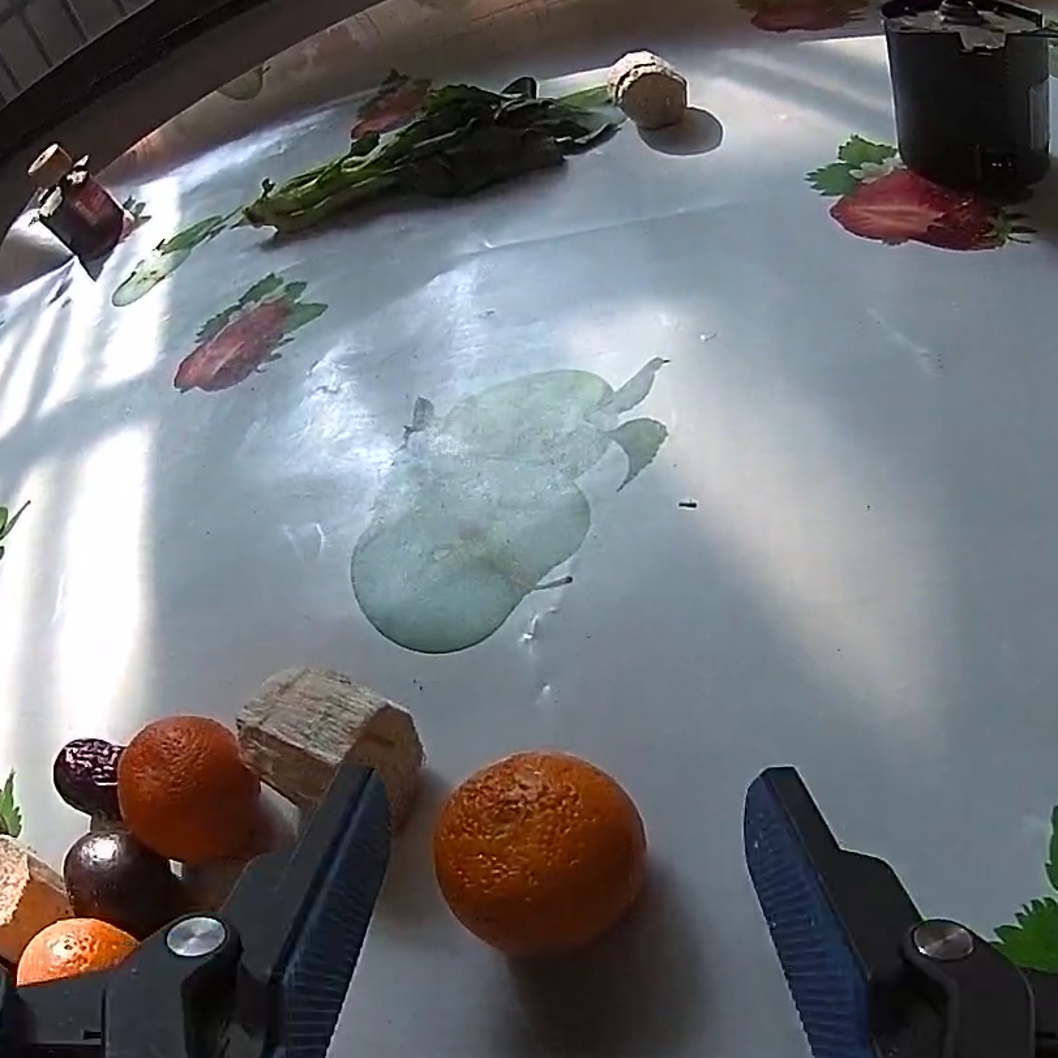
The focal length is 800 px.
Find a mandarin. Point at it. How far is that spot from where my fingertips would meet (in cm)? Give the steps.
Where the fingertips would meet: pixel (570, 794), depth ≈ 12.9 cm
Mandarin: pixel (543, 842), depth ≈ 11.2 cm
Ahead = object depth - fingertip depth = 11.2 - 12.9 = -1.7 cm
Right of the fingertips ≈ -0.4 cm
Down from the fingertips ≈ 0.2 cm
Straight-line distance = √(ahead² + right² + down²) = √((-1.7)² + (-0.4)² + 0.2²) = 1.8 cm
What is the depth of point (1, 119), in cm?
115.5
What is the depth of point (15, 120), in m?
1.154
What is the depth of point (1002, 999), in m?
0.062
